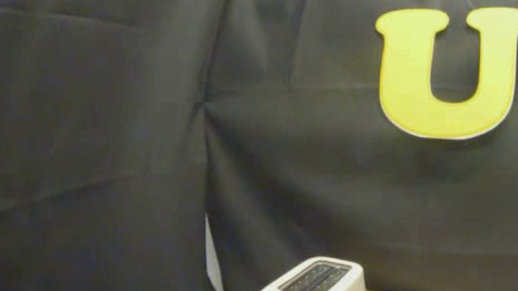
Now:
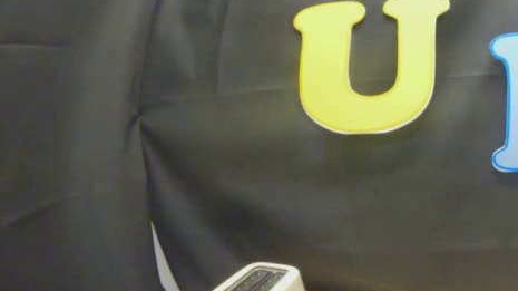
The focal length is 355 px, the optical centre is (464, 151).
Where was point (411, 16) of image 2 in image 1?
[494, 29]
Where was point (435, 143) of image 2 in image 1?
[506, 152]
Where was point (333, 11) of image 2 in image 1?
[417, 18]
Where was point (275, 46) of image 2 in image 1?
[354, 46]
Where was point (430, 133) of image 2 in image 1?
[503, 142]
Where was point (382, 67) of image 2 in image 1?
[462, 76]
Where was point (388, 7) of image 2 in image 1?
[471, 18]
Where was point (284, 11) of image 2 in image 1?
[364, 13]
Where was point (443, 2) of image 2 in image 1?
out of view
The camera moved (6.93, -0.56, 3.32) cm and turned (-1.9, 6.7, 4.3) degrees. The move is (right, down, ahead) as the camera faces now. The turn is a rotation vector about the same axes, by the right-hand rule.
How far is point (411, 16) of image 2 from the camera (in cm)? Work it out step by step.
In image 1: (494, 29)
Lens distortion: too large to triangulate
Depth by eye: about 72.5 cm
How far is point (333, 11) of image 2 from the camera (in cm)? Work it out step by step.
In image 1: (417, 18)
Lens distortion: too large to triangulate
Depth by eye: about 72.4 cm
